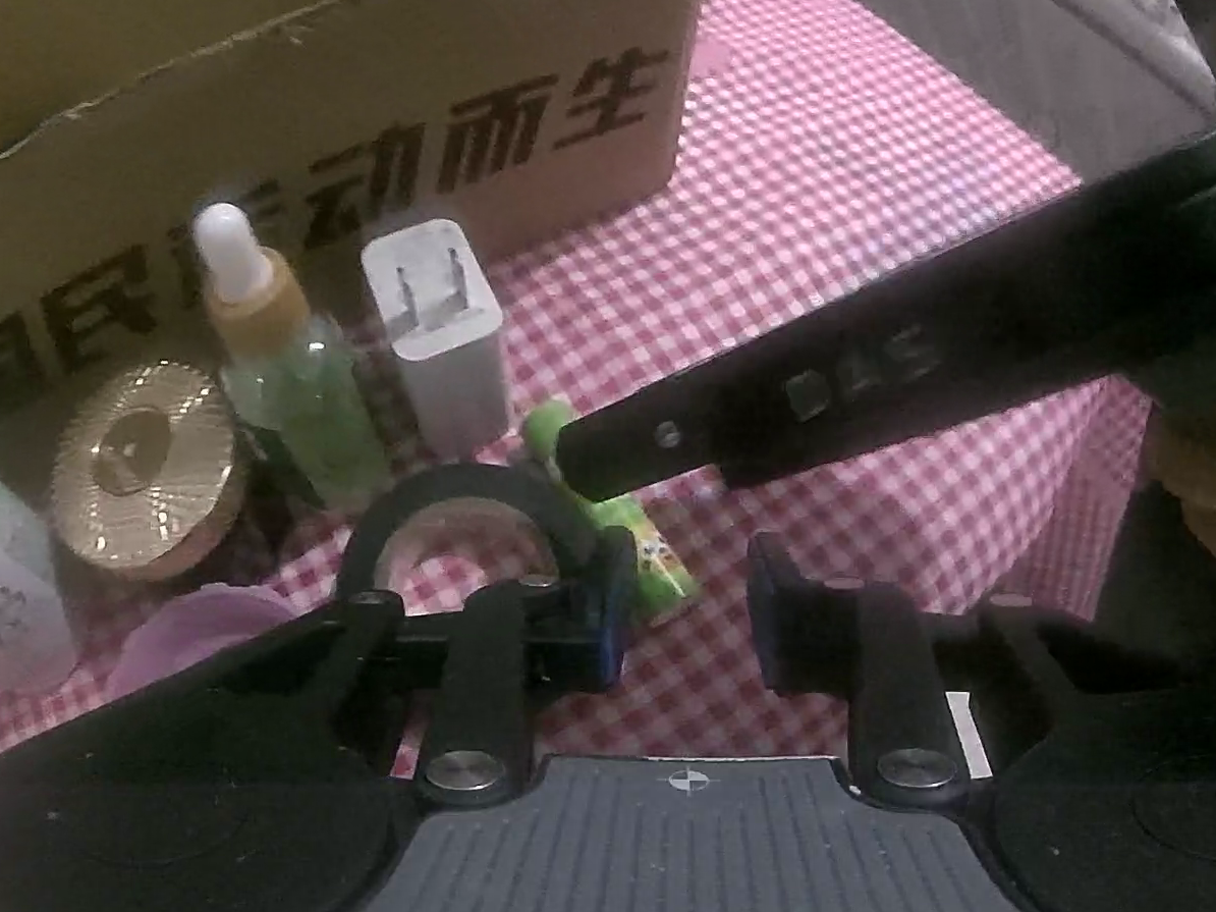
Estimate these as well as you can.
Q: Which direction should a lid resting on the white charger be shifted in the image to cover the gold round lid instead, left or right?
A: left
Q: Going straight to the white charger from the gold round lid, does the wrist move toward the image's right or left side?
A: right
